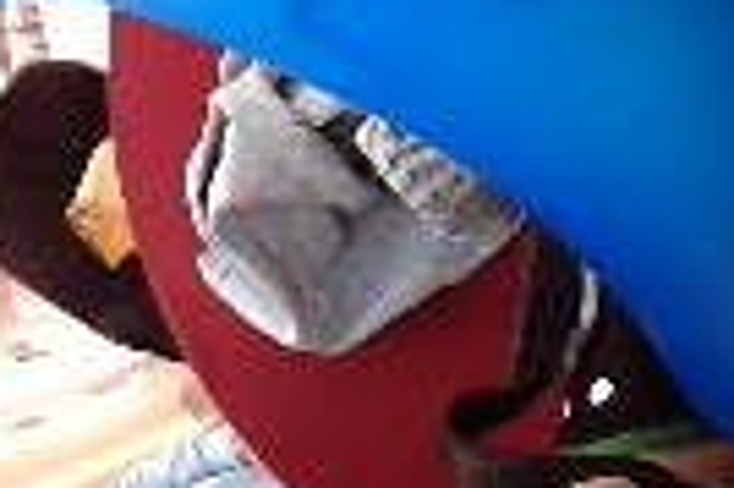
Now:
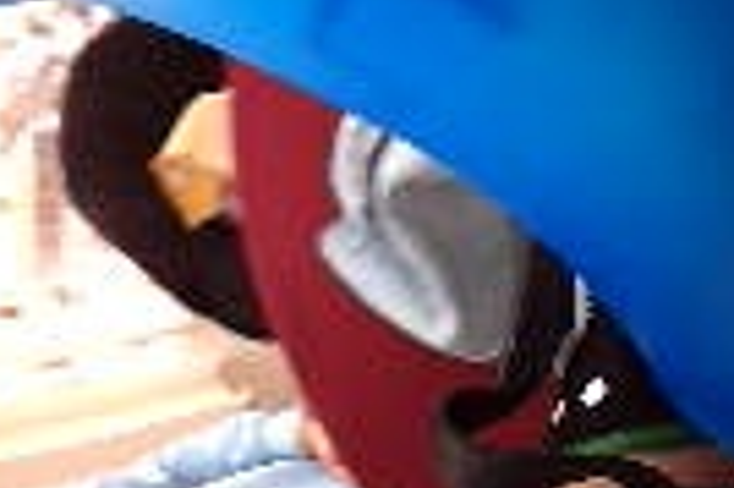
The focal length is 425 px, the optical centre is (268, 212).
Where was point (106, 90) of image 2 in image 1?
[17, 143]
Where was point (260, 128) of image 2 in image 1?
[135, 171]
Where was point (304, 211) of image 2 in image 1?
[182, 241]
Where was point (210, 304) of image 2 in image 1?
[141, 339]
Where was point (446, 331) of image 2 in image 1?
[291, 333]
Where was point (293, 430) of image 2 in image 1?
[225, 442]
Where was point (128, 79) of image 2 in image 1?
[37, 130]
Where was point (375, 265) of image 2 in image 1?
[240, 283]
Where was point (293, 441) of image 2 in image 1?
[228, 452]
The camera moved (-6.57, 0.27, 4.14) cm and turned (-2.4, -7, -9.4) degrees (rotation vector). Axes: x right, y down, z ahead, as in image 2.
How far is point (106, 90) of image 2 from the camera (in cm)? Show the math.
In image 1: (17, 143)
Lens distortion: too large to triangulate
Depth: about 73.0 cm
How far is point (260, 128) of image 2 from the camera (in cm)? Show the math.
In image 1: (135, 171)
Lens distortion: small
With the camera's turn undone = (135, 171) rotated by (2.4, 7, 9.4) degrees = (199, 138)
Shift in x = 199 - 260 = -61 px
Pixels from centre = 199 - 268 = -69 px
Depth = (focal length * move right - pixels from centre * move ahead) / shift = (425 * (-6.57) - (-69) * 4.14) / (-61) = (-2792.25 - (-285.66)) / (-61) = -2506.59 / (-61) = 41.1 cm
